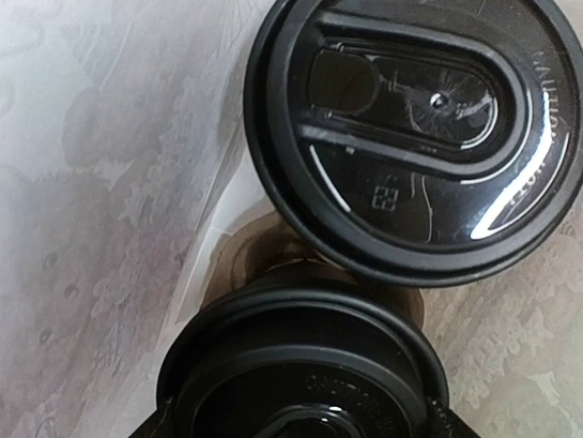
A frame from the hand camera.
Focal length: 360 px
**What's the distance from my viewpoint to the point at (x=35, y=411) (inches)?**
3.6 in.

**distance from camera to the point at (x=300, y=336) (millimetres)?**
Approximately 74 mm.

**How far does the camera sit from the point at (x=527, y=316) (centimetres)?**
18.3 cm from the camera.

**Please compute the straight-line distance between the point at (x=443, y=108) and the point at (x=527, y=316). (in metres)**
Roughly 0.176 m in a straight line.

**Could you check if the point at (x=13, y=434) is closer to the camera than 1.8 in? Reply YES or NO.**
NO.

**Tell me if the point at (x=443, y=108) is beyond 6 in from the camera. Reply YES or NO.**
NO.

